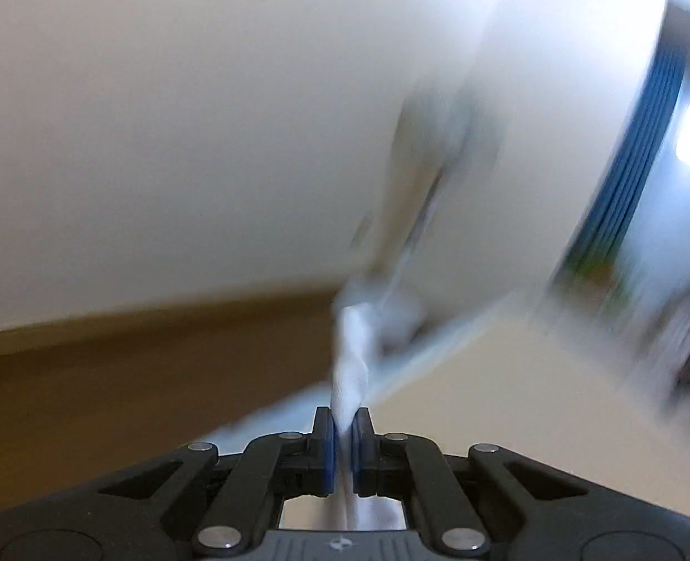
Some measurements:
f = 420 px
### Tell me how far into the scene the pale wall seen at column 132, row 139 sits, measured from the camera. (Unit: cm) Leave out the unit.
93.8

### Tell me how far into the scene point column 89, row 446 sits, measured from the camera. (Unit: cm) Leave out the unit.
87.0

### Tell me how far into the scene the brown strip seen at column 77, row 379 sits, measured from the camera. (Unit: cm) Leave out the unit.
100.5

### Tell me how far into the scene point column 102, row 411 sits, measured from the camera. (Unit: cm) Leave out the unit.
97.4

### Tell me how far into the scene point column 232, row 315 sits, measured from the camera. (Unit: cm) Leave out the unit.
153.9

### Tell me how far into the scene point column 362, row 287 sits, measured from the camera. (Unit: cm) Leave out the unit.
201.7

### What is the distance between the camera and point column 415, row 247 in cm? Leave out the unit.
189.2

